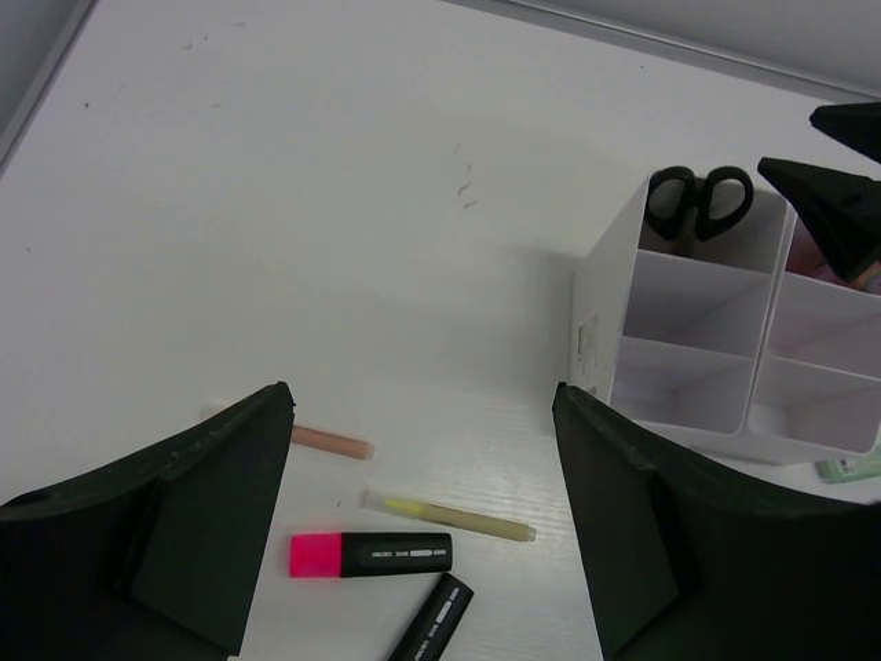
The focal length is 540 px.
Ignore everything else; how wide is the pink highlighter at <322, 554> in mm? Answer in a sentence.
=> Edge to edge, the pink highlighter at <322, 554> spans 25 millimetres.
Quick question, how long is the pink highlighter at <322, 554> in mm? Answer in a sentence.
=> The longest side of the pink highlighter at <322, 554> is approximately 104 millimetres.
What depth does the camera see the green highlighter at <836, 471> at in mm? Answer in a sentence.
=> Looking through the camera, the green highlighter at <836, 471> is about 417 millimetres away.
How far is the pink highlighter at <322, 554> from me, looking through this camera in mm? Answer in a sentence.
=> The depth of the pink highlighter at <322, 554> is 338 millimetres.
